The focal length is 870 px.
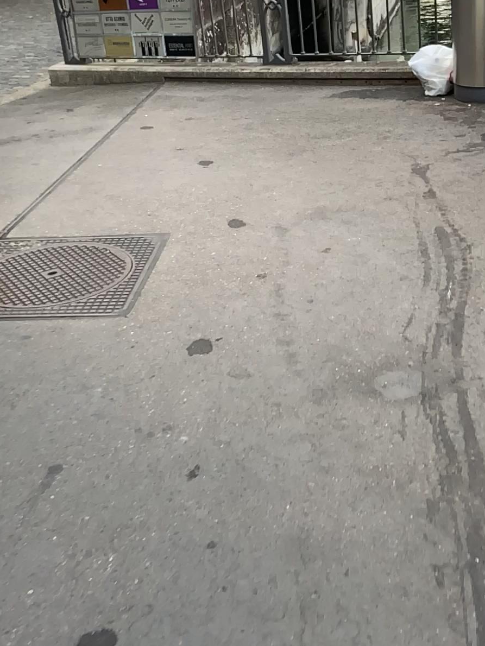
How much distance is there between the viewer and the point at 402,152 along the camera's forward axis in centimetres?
465

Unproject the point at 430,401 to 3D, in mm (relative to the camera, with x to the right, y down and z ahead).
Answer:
(529, 219, 2474)

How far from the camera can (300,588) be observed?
1903 mm

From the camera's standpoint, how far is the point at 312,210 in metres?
3.97

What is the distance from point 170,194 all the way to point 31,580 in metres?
2.69

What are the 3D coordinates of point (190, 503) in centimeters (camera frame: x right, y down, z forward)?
(-13, 44, 219)

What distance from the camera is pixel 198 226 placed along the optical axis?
3.92 metres

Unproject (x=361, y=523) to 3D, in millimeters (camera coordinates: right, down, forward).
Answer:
(276, 464, 2064)

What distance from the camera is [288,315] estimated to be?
3035mm

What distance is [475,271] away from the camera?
3.19 meters

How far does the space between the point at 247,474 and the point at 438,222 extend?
1.81 m

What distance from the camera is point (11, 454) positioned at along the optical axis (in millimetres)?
2433

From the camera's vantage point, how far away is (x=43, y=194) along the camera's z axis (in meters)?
4.54

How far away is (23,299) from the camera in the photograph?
3.38 metres

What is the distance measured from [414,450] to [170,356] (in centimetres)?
92
